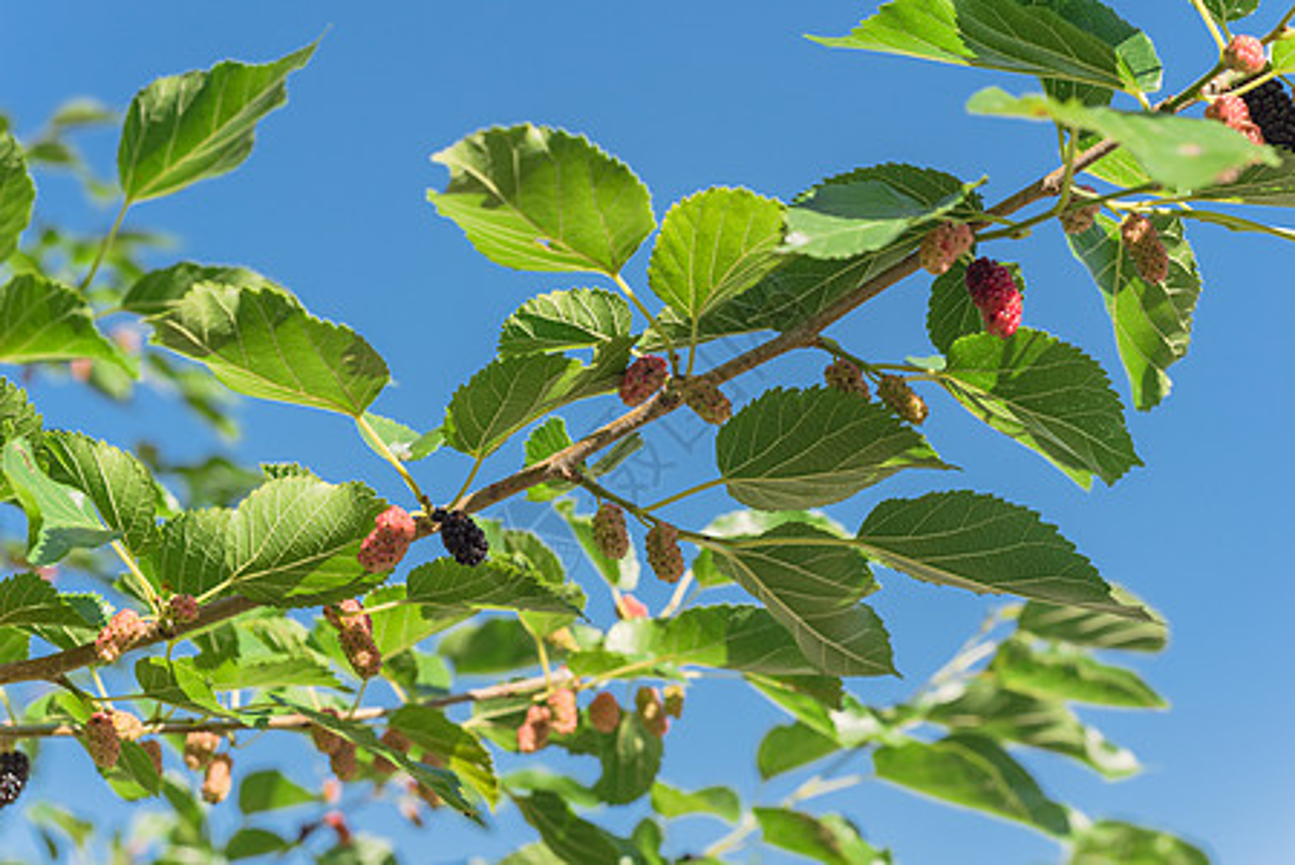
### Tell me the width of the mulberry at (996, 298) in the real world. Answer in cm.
1.2 cm.

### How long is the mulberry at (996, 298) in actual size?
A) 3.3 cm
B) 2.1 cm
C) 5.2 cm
B)

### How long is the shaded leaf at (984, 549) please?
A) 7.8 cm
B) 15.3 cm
A)

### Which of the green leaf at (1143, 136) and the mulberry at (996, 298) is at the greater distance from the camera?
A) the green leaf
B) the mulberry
B)

